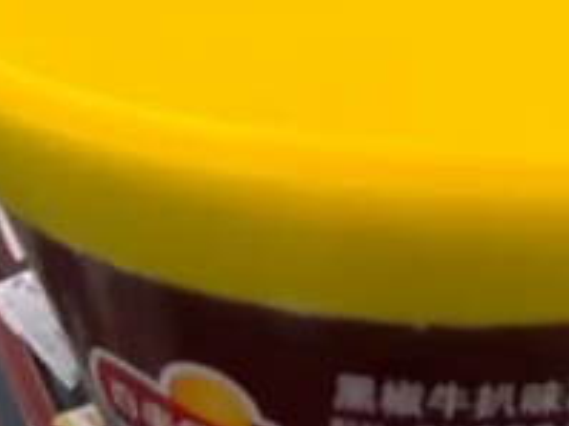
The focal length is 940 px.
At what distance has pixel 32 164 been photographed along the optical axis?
0.046m

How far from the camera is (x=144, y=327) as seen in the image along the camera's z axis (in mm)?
50

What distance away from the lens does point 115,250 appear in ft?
0.153

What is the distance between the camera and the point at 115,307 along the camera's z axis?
1.99 inches
